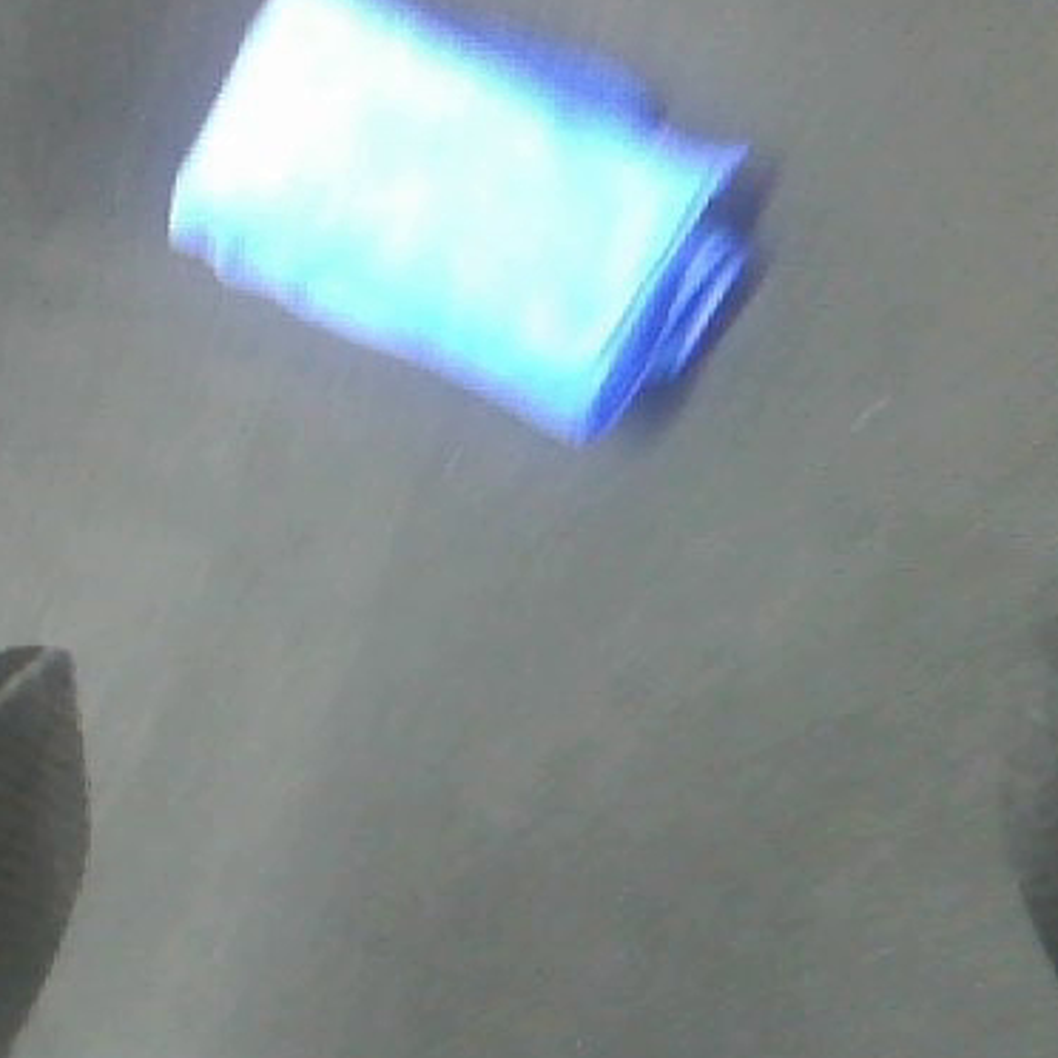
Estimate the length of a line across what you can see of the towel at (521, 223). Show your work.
Physical size ≈ 20.3 cm
Opposite edges: (223, 86), (724, 316)
Size in pixels = √((724 − 223)² + (316 − 86)²) = 551 px
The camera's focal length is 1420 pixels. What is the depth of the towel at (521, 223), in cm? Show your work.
Distance from the camera = focal length × physical size ÷ size in pixels = 1420 × 20.3 ÷ 551 = 52.3 cm
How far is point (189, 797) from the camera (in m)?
0.500
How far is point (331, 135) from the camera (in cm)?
50.9
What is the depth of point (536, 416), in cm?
50.5
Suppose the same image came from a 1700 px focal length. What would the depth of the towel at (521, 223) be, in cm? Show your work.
Distance from the camera = focal length × physical size ÷ size in pixels = 1700 × 20.3 ÷ 551 = 62.6 cm
